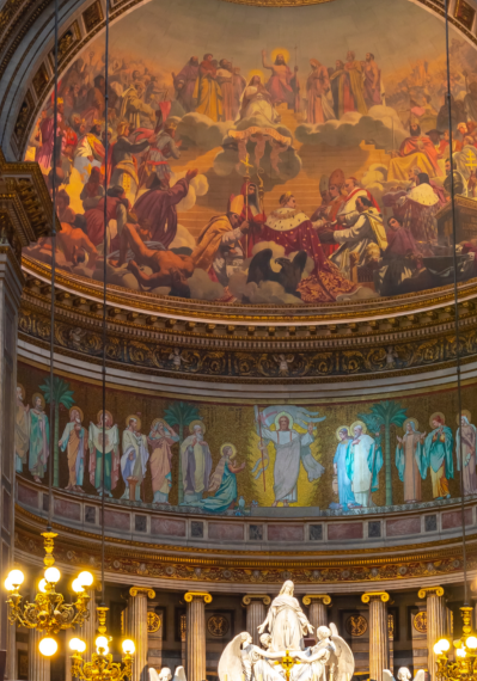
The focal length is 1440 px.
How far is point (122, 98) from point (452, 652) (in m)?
14.6

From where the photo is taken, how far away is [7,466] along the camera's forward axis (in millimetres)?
20678

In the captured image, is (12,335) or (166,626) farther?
(166,626)

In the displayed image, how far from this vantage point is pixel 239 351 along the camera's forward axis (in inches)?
1323

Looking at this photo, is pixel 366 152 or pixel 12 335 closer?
pixel 12 335

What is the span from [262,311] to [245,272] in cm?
107

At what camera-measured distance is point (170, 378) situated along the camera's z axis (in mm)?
32873

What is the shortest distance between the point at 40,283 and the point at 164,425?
4803mm

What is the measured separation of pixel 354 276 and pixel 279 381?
304cm

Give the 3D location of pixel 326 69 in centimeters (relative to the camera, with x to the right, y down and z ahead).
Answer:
(205, -626, 3359)

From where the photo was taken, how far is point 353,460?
33.1 m

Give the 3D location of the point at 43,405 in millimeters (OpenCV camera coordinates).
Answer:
(-4141, 1389, 30650)

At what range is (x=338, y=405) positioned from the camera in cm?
3344

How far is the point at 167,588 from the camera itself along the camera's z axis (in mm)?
31388

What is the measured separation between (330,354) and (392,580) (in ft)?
18.3

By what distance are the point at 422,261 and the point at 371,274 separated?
4.41 ft

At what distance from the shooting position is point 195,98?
33.5 metres

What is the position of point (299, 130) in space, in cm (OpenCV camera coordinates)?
(143, -491, 3394)

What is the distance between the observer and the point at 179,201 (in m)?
33.6

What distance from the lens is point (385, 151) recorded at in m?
33.5
